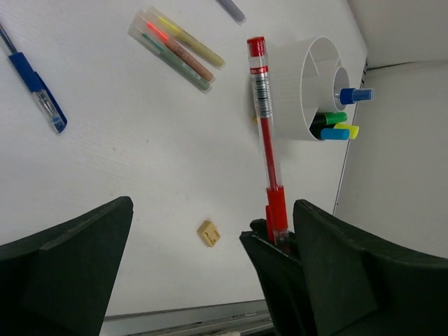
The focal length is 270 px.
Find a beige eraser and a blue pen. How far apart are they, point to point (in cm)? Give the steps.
Beige eraser: pixel (207, 230), depth ~ 37.1 cm
Blue pen: pixel (43, 96), depth ~ 22.3 cm
Offset across the image ~ 19.1 cm
Depth offset = 37.1 - 22.3 = 14.8 cm
Straight-line distance = sqrt(offset across the image**2 + depth offset**2) = sqrt(19.1**2 + 14.8**2) = 24.2 cm
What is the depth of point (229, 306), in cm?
44.7
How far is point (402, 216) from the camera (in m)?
0.722
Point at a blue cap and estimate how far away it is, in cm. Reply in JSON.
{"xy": [327, 133], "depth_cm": 38.6}
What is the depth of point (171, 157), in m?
0.328
